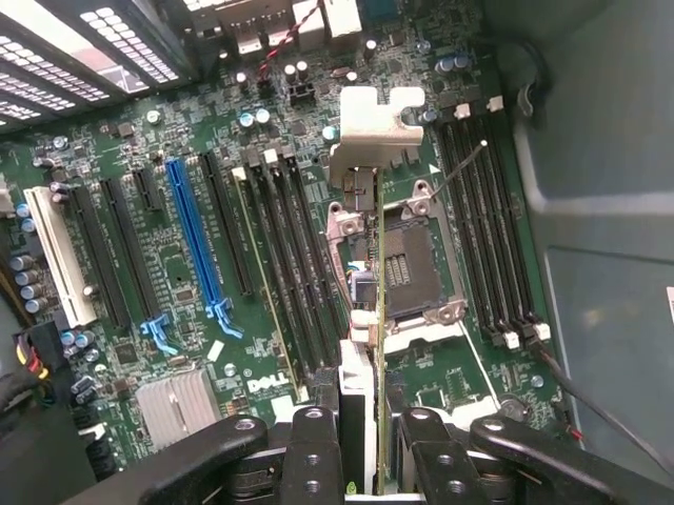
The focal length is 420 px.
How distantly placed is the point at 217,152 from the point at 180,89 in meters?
0.04

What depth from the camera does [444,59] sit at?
24.8 cm

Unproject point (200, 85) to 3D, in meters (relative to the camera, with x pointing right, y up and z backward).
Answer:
(-0.082, 0.105, -0.250)

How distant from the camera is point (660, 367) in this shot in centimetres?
18.9

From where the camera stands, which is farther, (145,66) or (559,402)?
(559,402)

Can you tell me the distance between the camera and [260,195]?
0.833ft

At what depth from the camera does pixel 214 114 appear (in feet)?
0.83

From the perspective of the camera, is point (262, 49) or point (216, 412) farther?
point (216, 412)

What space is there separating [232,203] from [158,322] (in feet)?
0.28

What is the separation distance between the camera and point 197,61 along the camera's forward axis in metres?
0.24

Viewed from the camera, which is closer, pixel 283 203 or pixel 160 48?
pixel 160 48

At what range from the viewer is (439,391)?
276 millimetres

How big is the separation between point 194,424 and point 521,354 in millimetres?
218

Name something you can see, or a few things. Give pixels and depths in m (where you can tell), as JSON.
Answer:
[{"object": "CPU socket", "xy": [411, 263], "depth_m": 0.264}, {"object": "gpu", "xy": [377, 305]}, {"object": "motherboard", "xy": [158, 242], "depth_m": 0.258}]

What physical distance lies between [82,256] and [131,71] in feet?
0.39

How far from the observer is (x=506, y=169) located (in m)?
0.26

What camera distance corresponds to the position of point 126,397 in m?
0.27

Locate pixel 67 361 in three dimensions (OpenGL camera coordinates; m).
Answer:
(-0.171, -0.066, -0.263)
